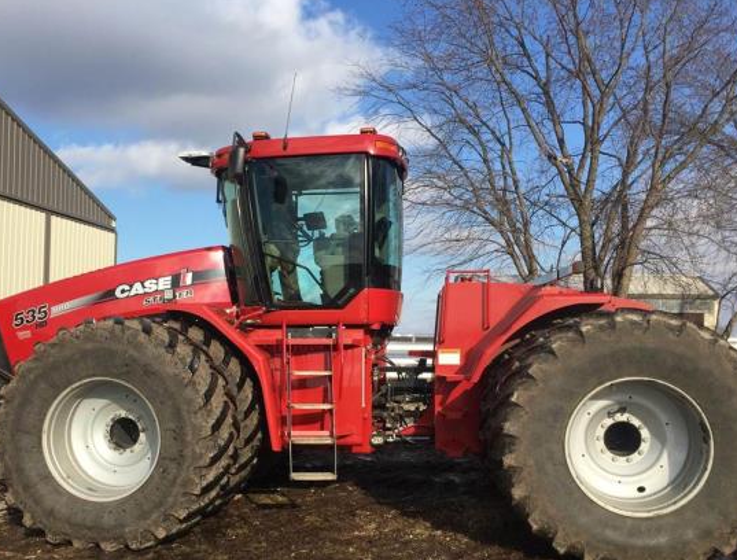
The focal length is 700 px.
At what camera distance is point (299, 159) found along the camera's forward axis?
5110mm

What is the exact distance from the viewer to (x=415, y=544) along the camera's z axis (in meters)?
4.44

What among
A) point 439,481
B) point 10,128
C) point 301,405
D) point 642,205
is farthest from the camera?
point 10,128

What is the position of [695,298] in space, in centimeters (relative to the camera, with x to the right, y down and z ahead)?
(621, 35, 1327)

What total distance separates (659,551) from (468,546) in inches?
43.7

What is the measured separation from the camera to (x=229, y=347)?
4.96 m

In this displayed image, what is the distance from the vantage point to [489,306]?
492 centimetres

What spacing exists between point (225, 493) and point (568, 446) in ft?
7.53

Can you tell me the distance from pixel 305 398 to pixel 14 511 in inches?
91.4

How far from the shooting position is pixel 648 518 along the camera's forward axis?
156 inches

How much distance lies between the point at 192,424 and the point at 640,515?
107 inches

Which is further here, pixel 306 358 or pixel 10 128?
pixel 10 128

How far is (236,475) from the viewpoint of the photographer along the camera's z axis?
4792 mm

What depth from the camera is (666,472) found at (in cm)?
423

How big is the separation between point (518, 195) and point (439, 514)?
30.9 ft

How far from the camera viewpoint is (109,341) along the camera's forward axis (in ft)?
15.1

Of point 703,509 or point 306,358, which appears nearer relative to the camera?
point 703,509

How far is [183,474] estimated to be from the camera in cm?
436

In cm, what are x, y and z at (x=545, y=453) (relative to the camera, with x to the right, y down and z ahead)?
(102, 100, 405)

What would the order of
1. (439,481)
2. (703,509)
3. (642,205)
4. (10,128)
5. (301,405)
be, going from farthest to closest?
1. (10,128)
2. (642,205)
3. (439,481)
4. (301,405)
5. (703,509)

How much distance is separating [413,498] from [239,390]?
68.8 inches

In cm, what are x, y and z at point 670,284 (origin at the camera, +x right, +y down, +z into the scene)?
(570, 9, 1319)

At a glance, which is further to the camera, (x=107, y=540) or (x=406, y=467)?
(x=406, y=467)
